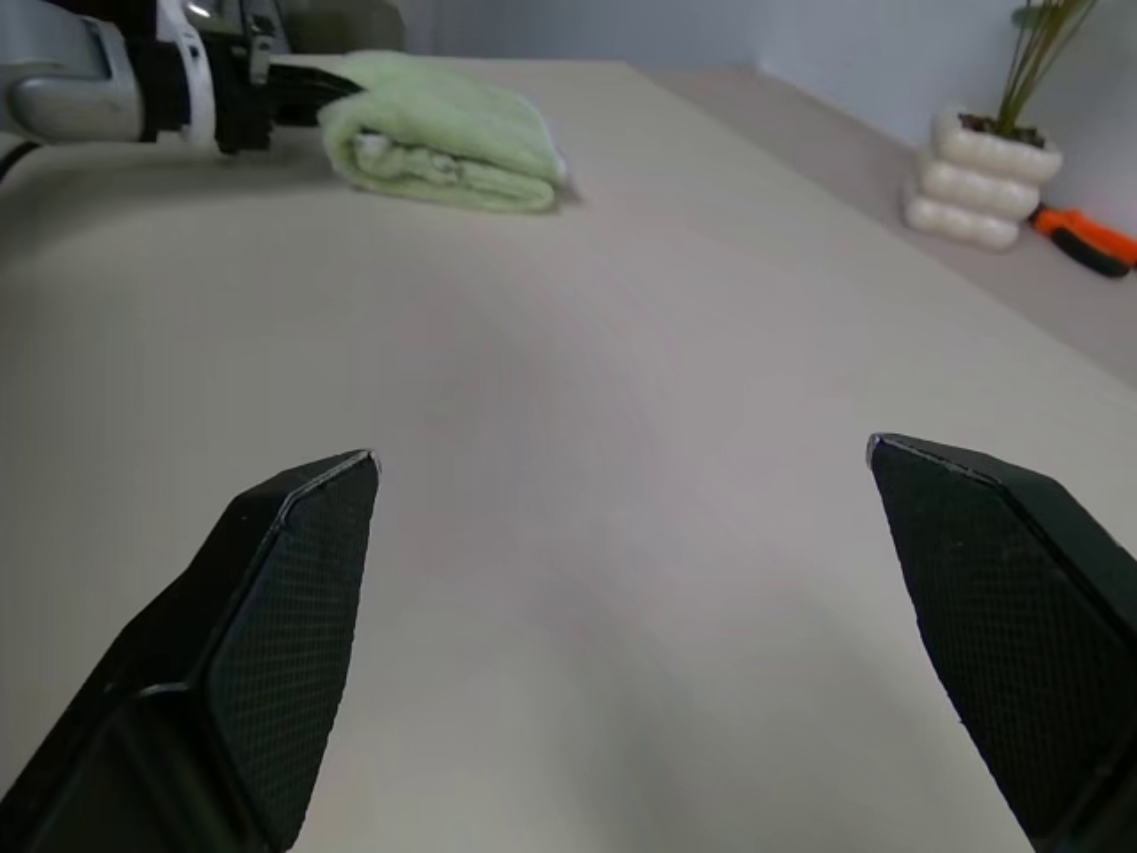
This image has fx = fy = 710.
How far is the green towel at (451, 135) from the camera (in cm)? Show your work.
Actual size ≈ 15.0 cm
Opposite edges: (323, 110), (560, 157)
Size in the image = sqrt((560 - 323)^2 + (157 - 110)^2) = 242 px
Depth = focal length * actual size / size in the image = 710 * 15.0 / 242 = 44.0 cm
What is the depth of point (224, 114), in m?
0.40
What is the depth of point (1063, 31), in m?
0.51
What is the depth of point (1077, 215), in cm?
59.5
